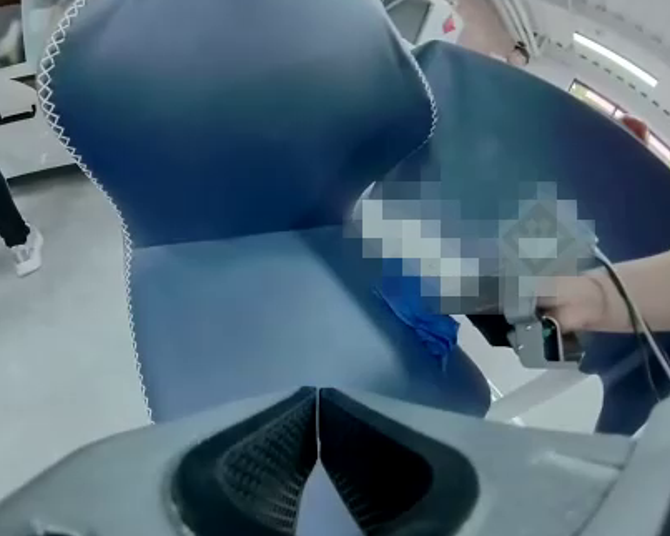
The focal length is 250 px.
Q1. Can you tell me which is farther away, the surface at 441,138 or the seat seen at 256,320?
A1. surface at 441,138

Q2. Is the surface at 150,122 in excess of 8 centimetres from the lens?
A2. Yes

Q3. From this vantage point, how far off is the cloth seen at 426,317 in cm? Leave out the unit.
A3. 31.6

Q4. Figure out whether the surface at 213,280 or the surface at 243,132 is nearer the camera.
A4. surface at 243,132

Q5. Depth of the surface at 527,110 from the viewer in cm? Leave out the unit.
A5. 28.6

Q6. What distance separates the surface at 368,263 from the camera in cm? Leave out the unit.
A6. 40.0

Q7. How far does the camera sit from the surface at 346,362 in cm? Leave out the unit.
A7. 26.8

